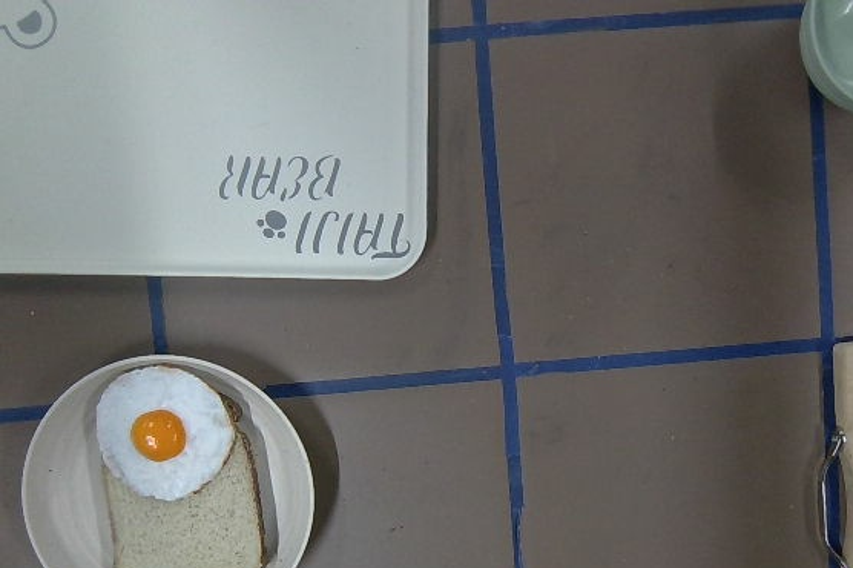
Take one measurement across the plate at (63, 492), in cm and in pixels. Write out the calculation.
True size ≈ 19.9 cm
Opposite edges: (22, 495), (313, 495)
Apparent size = 313 - 22 = 291 px
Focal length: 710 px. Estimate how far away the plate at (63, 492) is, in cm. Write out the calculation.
Distance from the camera = focal length × true size / apparent size = 710 × 19.9 / 291 = 48.6 cm
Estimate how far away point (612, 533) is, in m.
0.529
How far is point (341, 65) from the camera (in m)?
0.491
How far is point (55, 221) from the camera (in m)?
0.494
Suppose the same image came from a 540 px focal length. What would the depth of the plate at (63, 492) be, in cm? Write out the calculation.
Distance from the camera = focal length × true size / apparent size = 540 × 19.9 / 291 = 36.9 cm
